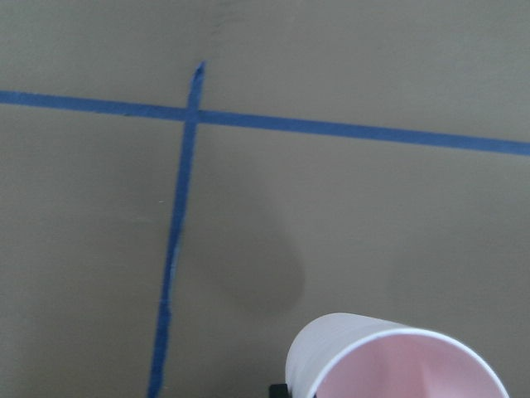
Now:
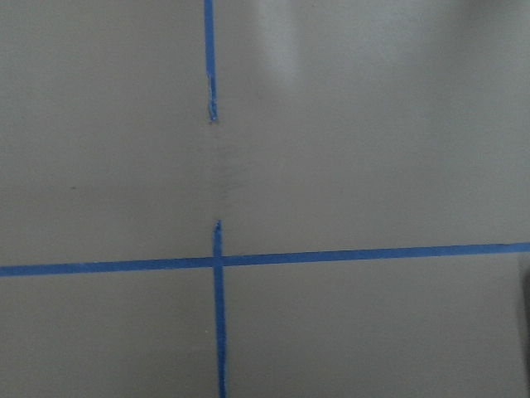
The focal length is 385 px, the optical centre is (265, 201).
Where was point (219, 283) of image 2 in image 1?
[188, 144]
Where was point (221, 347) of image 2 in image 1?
[178, 225]
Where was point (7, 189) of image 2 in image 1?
out of view
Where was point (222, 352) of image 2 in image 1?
[178, 232]
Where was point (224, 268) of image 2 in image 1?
[198, 125]
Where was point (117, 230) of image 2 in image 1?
[68, 55]
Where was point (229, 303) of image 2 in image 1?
[198, 171]
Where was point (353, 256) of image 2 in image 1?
[377, 137]
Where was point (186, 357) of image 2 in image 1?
[131, 230]
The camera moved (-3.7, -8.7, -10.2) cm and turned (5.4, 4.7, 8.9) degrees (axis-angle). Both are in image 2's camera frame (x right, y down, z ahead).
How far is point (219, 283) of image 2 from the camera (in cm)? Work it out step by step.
Same point in image 1: (188, 144)
Lens distortion: small
Without the rotation = (188, 144) rotated by (-5.4, -4.7, -8.9) degrees = (150, 195)
Shift in y = 195 - 283 = -88 px
Pixels from centre = 195 - 201 = -6 px
Depth = (focal length · move down - pixels from centre · move ahead) / shift = (385 · (-8.7) - (-6) · (-10.2)) / (-88) = (-3349.5 - 61.2) / (-88) = -3410.7 / (-88) = 38.8 cm
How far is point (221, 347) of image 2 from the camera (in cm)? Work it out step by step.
Same point in image 1: (178, 225)
Lens distortion: small
Without the rotation = (178, 225) rotated by (-5.4, -4.7, -8.9) degrees = (151, 279)
Shift in x = 151 - 221 = -70 px
Pixels from centre = 151 - 265 = -114 px
Depth = (focal length · move right - pixels from centre · move ahead) / shift = (385 · (-3.7) - (-114) · (-10.2)) / (-70) = (-1424.5 - 1162.8) / (-70) = -2587.3 / (-70) = 37.0 cm
